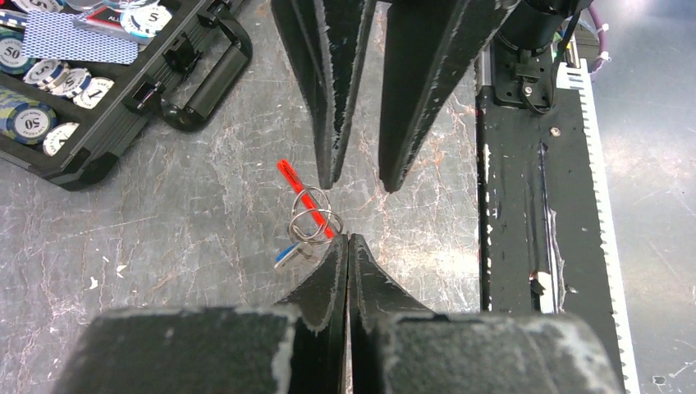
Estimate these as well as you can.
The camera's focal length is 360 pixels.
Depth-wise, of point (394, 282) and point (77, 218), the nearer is point (394, 282).
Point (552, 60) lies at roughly 41.5 cm from the camera.
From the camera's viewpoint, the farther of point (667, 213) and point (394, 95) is point (667, 213).
